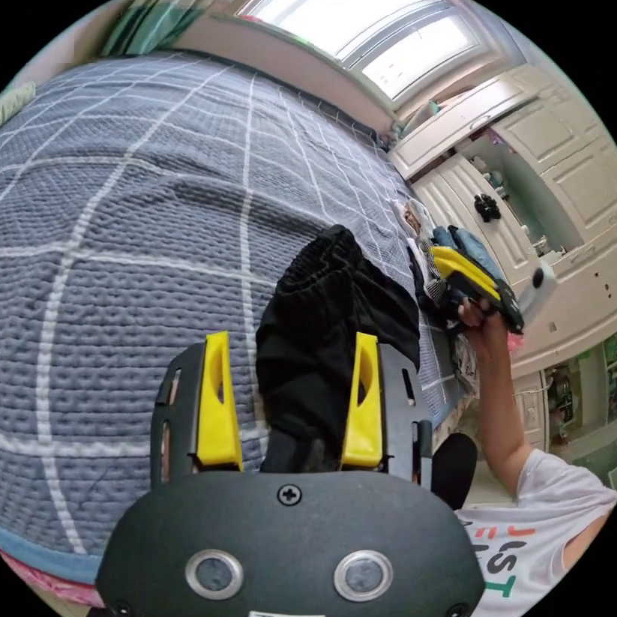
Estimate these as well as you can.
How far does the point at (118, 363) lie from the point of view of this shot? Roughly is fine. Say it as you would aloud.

one hundred twenty-one millimetres

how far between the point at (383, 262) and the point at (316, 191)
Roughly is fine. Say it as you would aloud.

two hundred fifty-one millimetres

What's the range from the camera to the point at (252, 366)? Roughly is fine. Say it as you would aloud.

two hundred one millimetres

